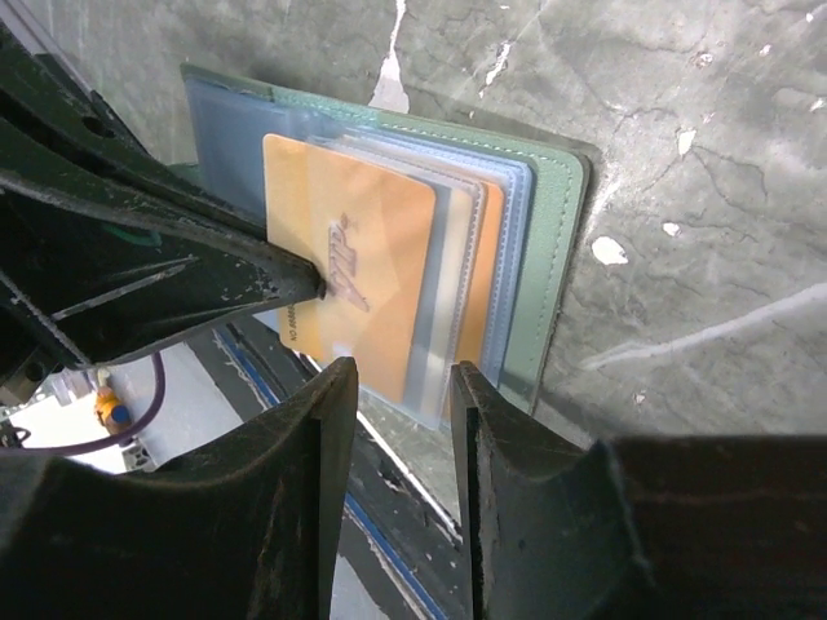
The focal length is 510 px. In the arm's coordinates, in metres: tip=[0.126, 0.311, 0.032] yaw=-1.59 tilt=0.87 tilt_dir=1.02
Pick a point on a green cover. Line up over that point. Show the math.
Green cover: at (561, 171)
Going straight down, the gripper lands at: (439, 349)
Offset right in the picture ≈ 0.028 m
Offset up in the picture ≈ 0.058 m
Picture right, in the arm's axes = (cos(yaw), sin(yaw)) = (cos(-1.59), sin(-1.59)) = (-0.019, -1.000)
Picture up, in the arm's axes = (-sin(yaw), cos(yaw)) = (1.000, -0.019)
Move = offset right × picture right + offset up × picture up = 0.028 × (-0.019, -1.000) + 0.058 × (1.000, -0.019) = (0.057, -0.029) m
New position = tip + move = (0.126, 0.311) + (0.057, -0.029) = (0.183, 0.282) m
Length of the move = √(0.057² + (-0.029)²) = 0.064 m
Lined up before the move (within 0.02 m)? 0.064 ≥ 0.02, so no
